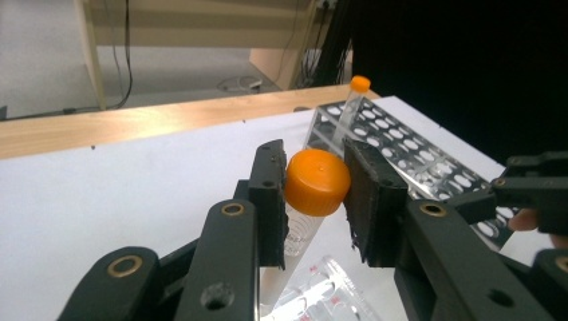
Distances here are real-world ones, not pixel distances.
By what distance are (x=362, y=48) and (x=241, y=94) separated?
0.856 metres

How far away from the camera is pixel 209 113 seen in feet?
1.572

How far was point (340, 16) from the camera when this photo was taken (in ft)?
4.680

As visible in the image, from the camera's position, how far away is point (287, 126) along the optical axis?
46.1 cm

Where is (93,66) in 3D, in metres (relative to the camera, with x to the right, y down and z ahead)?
(-0.911, -0.452, 1.377)

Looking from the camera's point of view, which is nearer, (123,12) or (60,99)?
(123,12)

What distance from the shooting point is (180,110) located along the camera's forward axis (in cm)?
46.6

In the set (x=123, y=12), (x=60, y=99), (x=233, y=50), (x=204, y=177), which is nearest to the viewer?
(x=204, y=177)

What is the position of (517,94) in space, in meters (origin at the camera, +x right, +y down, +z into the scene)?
(0.767, -0.218, 0.946)

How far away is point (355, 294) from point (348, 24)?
59.76 inches

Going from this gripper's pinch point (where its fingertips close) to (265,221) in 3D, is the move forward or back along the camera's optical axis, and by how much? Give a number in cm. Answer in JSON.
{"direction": "back", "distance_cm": 3.3}

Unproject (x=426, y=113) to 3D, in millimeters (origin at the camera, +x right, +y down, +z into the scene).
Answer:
(612, -205, 1243)

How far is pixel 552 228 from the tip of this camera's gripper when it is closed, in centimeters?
18.2

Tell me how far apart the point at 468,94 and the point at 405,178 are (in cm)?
99.4

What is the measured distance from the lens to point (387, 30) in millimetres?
1327

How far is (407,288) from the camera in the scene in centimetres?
7.2

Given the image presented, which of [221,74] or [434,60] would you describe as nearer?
[434,60]

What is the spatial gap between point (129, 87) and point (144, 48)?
2.381 feet

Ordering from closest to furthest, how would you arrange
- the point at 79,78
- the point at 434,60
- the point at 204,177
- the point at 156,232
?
1. the point at 156,232
2. the point at 204,177
3. the point at 434,60
4. the point at 79,78

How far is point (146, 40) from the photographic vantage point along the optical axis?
1369mm

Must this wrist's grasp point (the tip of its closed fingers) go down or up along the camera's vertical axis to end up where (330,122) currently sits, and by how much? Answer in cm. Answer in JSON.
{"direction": "up", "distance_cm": 5.3}

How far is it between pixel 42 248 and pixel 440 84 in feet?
4.252

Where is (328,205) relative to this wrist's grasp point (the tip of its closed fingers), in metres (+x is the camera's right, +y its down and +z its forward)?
(0.005, 0.013, -0.013)

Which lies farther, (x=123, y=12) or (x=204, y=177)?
(x=123, y=12)

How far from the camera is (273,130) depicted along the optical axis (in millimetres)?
443

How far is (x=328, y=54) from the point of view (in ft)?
5.015

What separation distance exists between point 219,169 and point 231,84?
1.817m
